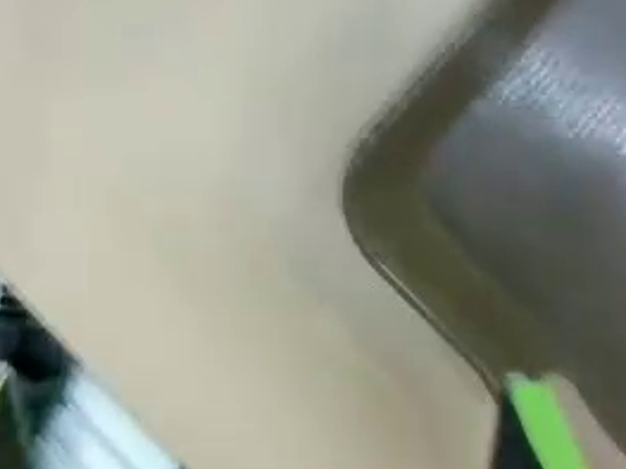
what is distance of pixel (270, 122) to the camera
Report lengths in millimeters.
310 millimeters
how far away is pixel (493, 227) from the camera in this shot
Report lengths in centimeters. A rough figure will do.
30 centimeters
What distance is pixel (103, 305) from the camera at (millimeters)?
339 millimeters
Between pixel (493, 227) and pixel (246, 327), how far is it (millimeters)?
100 millimeters
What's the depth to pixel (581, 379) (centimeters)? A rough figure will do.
30 centimeters
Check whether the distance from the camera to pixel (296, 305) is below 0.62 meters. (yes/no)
yes
